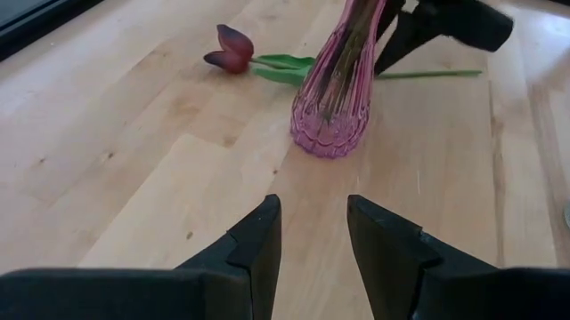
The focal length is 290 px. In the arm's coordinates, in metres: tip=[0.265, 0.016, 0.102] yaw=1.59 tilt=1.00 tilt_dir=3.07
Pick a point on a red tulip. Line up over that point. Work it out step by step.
Red tulip: at (232, 58)
Spot straight below the gripper: (280, 286)
Error right in the image ≈ -0.057 m
Error up in the image ≈ 0.219 m
Image right, in the arm's axes = (cos(yaw), sin(yaw)) = (cos(1.59), sin(1.59)) = (-0.019, 1.000)
Image up, in the arm's axes = (-sin(yaw), cos(yaw)) = (-1.000, -0.019)
Move = error right × image right + error up × image up = -0.057 × (-0.019, 1.000) + 0.219 × (-1.000, -0.019) = (-0.218, -0.061) m
New position = tip + move = (0.265, 0.016) + (-0.218, -0.061) = (0.047, -0.045) m
Distance to move = √((-0.218)² + (-0.061)²) = 0.226 m
Lined up to begin with (within 0.02 m)? 0.226 ≥ 0.02, so no
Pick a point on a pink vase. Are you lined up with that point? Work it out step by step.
Pink vase: at (331, 102)
Spot straight below the gripper: (280, 286)
Error right in the image ≈ 0.031 m
Error up in the image ≈ 0.122 m
Image right, in the arm's axes = (cos(yaw), sin(yaw)) = (cos(1.59), sin(1.59)) = (-0.019, 1.000)
Image up, in the arm's axes = (-sin(yaw), cos(yaw)) = (-1.000, -0.019)
Move = error right × image right + error up × image up = 0.031 × (-0.019, 1.000) + 0.122 × (-1.000, -0.019) = (-0.123, 0.029) m
New position = tip + move = (0.265, 0.016) + (-0.123, 0.029) = (0.142, 0.045) m
Distance to move = √((-0.123)² + 0.029²) = 0.126 m
Lined up (within 0.02 m)? 0.126 ≥ 0.02, so no
